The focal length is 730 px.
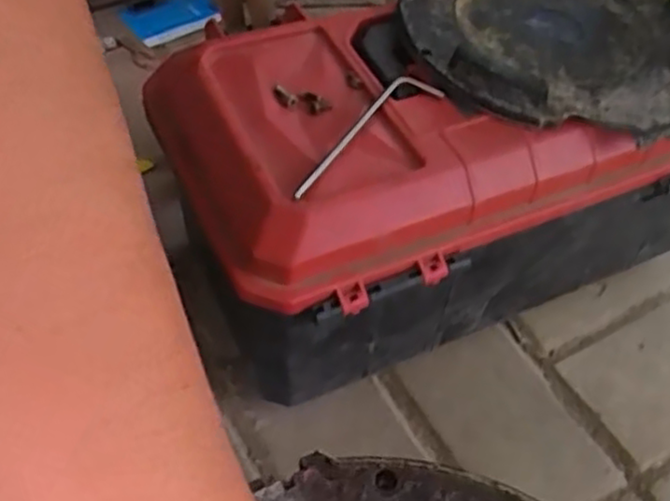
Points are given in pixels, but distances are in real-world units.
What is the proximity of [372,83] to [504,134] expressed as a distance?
80mm

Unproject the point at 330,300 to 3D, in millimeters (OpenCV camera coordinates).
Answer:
(-2, 24, 353)

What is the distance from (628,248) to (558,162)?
14.5cm

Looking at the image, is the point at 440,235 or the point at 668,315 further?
the point at 668,315

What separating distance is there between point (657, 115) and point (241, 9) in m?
0.343

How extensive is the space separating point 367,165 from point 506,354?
202 mm

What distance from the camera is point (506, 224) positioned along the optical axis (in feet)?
1.277

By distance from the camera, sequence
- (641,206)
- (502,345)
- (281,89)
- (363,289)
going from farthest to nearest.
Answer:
(502,345) → (641,206) → (281,89) → (363,289)

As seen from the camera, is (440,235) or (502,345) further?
(502,345)

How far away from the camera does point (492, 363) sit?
1.632 ft

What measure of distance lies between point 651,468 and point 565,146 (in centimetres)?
21.8

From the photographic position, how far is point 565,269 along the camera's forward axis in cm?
48.0

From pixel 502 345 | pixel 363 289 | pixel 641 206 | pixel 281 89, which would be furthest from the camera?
pixel 502 345

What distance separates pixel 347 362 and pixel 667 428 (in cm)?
22.0

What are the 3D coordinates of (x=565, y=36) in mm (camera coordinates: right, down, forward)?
(142, -132, 444)

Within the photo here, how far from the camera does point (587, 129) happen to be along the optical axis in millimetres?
394

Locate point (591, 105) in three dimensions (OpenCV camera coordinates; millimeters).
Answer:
(141, -80, 397)

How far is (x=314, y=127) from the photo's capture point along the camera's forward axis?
15.37 inches

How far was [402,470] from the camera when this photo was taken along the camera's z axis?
234 mm

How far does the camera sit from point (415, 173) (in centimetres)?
36.6

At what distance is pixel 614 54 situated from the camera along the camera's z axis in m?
0.430

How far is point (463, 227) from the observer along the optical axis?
0.379 meters

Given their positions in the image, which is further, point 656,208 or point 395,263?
point 656,208
